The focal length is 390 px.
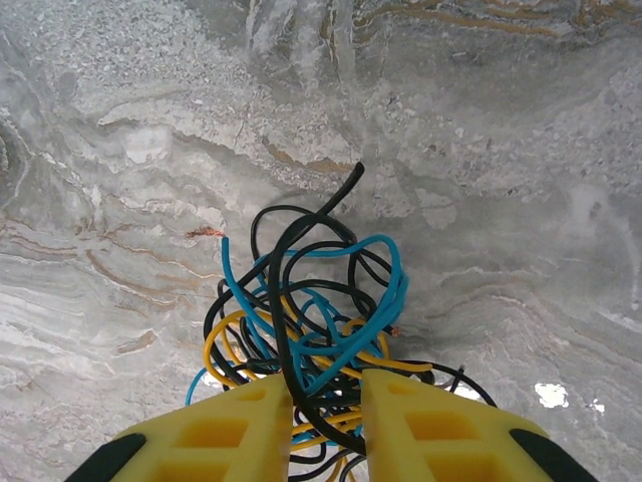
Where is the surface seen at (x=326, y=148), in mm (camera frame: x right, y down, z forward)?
(2, -35, 149)

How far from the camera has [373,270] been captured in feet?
0.491

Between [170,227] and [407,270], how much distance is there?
0.103 meters

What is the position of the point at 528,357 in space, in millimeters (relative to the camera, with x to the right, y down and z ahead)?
(73, 42, 139)

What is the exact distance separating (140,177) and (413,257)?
0.401 ft

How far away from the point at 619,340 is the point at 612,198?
48 millimetres

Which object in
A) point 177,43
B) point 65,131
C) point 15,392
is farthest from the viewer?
point 15,392

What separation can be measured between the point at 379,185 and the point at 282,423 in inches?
3.69

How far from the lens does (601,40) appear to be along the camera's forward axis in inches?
4.78

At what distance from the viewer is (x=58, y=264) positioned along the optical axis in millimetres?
191

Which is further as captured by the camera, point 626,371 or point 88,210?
point 88,210

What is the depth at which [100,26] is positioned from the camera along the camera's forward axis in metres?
0.169

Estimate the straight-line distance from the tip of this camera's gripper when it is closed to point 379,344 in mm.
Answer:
54

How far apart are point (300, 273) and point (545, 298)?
0.089 metres

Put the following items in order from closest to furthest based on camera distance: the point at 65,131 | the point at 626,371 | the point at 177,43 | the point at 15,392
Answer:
the point at 626,371 < the point at 177,43 < the point at 65,131 < the point at 15,392

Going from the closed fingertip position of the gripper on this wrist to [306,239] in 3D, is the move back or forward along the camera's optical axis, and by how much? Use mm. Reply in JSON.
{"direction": "forward", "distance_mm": 62}

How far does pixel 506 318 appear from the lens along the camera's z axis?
13.9 cm

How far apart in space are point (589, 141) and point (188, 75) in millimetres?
150

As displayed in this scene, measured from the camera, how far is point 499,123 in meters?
0.132

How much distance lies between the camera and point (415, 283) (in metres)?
0.146

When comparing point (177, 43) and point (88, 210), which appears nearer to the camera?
point (177, 43)

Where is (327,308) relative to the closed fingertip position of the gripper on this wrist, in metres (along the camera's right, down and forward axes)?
(0.001, -0.011, 0.051)

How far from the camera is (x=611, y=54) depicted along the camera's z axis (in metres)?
0.121

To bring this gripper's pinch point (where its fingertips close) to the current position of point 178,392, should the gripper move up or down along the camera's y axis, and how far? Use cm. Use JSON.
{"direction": "down", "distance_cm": 3.5}

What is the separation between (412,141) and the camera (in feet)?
0.460

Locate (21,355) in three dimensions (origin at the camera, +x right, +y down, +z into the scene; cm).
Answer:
(-15.9, 6.1, 20.5)

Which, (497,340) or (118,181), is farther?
(118,181)
